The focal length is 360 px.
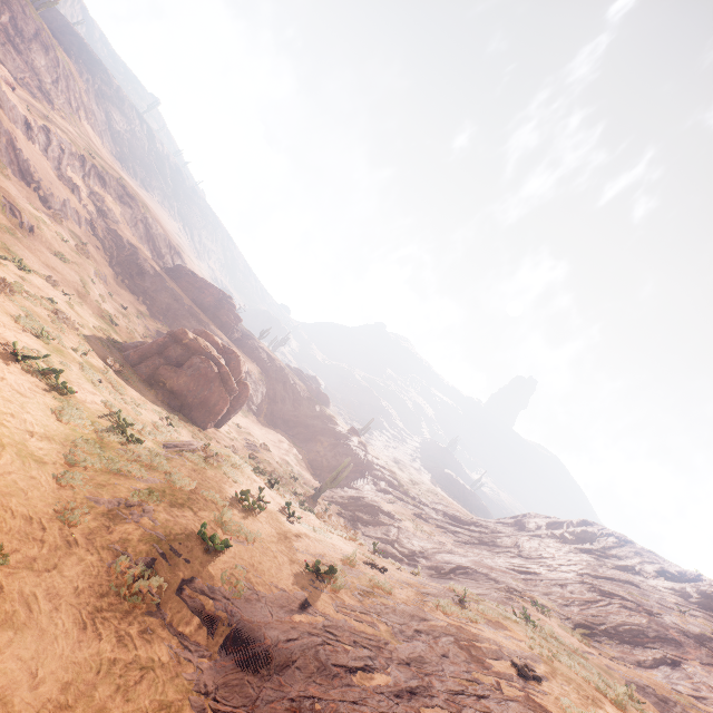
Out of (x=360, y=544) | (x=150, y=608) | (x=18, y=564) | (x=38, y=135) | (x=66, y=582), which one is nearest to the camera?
(x=18, y=564)

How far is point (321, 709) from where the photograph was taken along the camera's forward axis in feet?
17.3

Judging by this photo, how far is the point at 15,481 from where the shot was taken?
6.07 metres

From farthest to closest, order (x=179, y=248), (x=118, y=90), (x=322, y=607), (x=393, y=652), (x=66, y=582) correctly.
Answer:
(x=118, y=90), (x=179, y=248), (x=322, y=607), (x=393, y=652), (x=66, y=582)

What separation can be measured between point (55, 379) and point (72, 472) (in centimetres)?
497

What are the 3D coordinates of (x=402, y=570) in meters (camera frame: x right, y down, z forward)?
(1.79, 8.29, 13.79)

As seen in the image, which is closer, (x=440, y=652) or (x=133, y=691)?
(x=133, y=691)

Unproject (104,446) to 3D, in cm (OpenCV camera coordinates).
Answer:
(-666, 237, 941)

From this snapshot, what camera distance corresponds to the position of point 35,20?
49.6 meters

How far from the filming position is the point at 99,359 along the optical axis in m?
17.7

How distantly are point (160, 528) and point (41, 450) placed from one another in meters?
2.98

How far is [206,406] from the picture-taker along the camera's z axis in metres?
23.5

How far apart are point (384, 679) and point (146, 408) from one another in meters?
15.7

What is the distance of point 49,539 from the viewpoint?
5.60 meters

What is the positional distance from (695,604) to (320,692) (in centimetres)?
3915

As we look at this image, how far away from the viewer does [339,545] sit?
40.4 ft

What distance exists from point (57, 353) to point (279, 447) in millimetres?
32860

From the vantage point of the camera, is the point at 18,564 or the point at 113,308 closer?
the point at 18,564

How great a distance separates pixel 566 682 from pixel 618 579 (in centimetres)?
3052

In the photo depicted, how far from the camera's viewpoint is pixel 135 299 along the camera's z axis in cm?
4062

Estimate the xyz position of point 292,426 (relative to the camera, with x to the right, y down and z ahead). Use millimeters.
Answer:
(-9563, 10394, 53219)

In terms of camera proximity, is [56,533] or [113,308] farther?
[113,308]

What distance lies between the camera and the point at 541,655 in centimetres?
878
